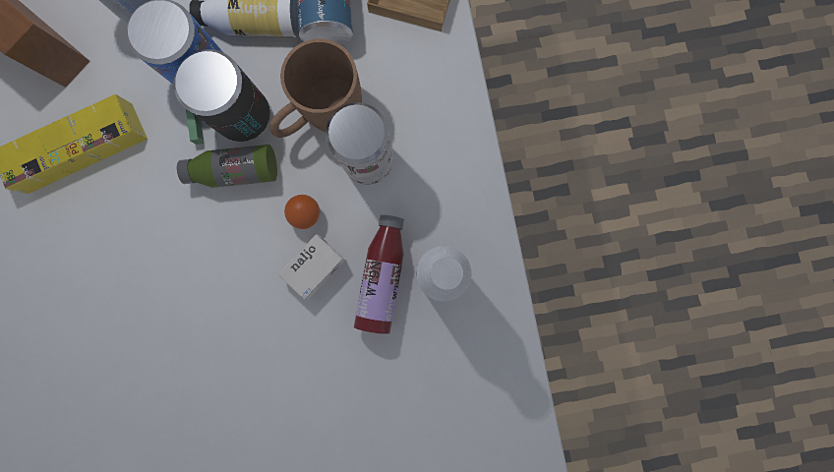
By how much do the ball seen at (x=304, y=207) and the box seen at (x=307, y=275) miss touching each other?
0.013 metres.
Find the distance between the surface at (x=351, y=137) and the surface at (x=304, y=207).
0.122 metres.
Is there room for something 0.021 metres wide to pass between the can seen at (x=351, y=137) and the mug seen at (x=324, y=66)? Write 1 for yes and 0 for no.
0
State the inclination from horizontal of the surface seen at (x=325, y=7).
10 deg.
